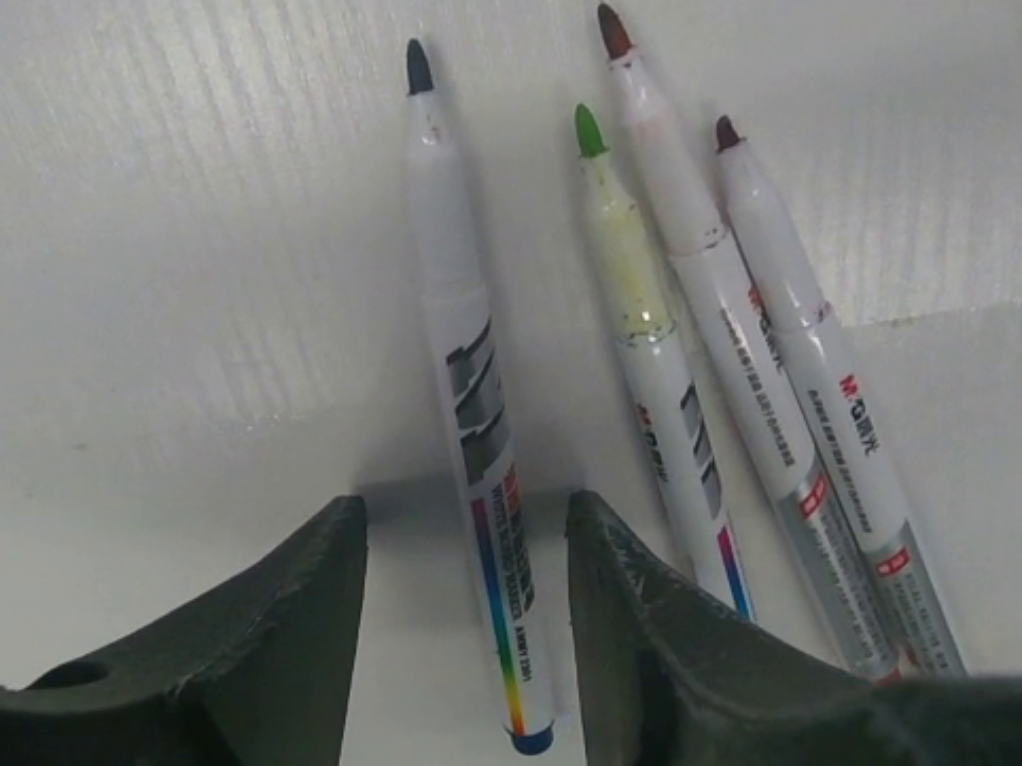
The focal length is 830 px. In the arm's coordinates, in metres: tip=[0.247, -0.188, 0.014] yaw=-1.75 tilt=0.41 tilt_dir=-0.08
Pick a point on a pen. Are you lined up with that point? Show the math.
Pen: pixel (437, 187)
Where the gripper would land: (465, 508)
Error right in the picture ≈ -0.002 m
Error up in the picture ≈ 0.058 m
Picture right, in the arm's axes = (cos(yaw), sin(yaw)) = (cos(-1.75), sin(-1.75)) = (-0.178, -0.984)
Picture up, in the arm's axes = (-sin(yaw), cos(yaw)) = (0.984, -0.178)
Move = error right * picture right + error up * picture up = -0.002 * (-0.178, -0.984) + 0.058 * (0.984, -0.178) = (0.057, -0.008) m
Target = tip + move = (0.247, -0.188) + (0.057, -0.008) = (0.304, -0.196) m
Distance to move = sqrt(0.057^2 + (-0.008)^2) = 0.058 m
Lined up (within 0.02 m)? 0.058 >= 0.02, so no
